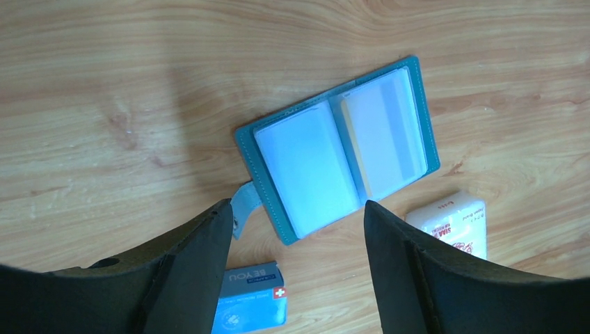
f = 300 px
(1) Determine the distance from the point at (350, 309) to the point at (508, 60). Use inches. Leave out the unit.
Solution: 10.9
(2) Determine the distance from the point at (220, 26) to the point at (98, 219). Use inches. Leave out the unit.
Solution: 6.2
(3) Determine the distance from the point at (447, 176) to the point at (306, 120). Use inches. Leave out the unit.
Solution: 6.2
